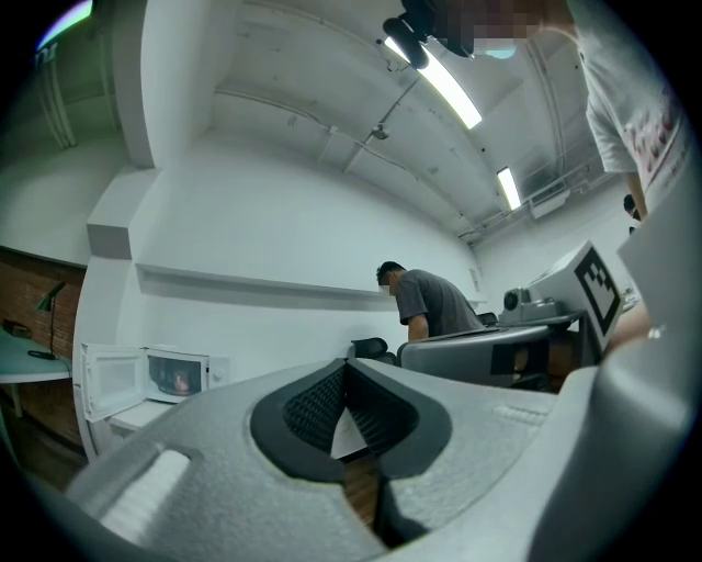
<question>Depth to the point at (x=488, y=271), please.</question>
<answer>11.3 ft.</answer>
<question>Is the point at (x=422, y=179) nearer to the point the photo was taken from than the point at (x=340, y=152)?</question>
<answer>No.</answer>
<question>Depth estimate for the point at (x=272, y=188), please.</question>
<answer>4.2 ft.</answer>
